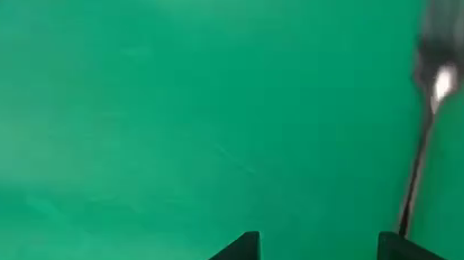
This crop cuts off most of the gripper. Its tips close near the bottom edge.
Q: How close are the fingertips to the dark grey fork @ (407,193), distance-wise? Give it in cm.
A: 6.7
